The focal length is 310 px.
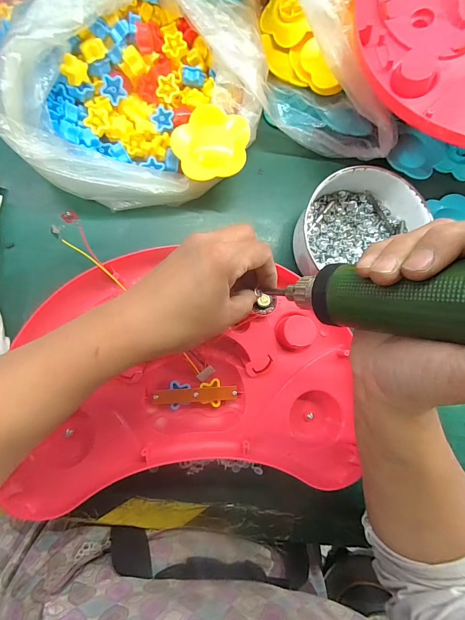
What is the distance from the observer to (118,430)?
28.1 cm

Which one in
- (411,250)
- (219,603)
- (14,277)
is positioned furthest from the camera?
(14,277)

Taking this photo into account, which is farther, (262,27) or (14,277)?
(262,27)

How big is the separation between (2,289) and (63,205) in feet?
0.363

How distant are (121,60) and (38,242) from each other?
0.683 feet

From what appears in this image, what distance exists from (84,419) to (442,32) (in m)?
0.494

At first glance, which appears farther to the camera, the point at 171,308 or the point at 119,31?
the point at 119,31

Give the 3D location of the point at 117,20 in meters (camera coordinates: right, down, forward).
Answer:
(-0.117, -0.296, 0.315)

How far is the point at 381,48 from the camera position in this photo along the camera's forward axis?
30.6cm

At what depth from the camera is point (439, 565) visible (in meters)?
0.227

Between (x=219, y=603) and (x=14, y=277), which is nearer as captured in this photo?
(x=219, y=603)

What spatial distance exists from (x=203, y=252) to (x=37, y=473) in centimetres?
23.9

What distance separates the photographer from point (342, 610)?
21.8cm

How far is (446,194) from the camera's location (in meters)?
0.402

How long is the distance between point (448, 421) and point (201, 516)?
0.307m

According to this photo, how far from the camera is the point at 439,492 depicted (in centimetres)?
21.2

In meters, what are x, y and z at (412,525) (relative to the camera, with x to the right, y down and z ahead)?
(0.134, 0.160, 0.229)

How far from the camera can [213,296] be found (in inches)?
8.06

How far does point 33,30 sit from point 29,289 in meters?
0.229

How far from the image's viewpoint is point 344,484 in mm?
288

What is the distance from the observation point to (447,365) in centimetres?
14.5

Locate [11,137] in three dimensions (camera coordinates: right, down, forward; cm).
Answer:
(-19.4, -15.2, 27.2)

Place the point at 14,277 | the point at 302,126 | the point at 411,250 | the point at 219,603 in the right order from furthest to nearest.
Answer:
the point at 302,126 → the point at 14,277 → the point at 219,603 → the point at 411,250
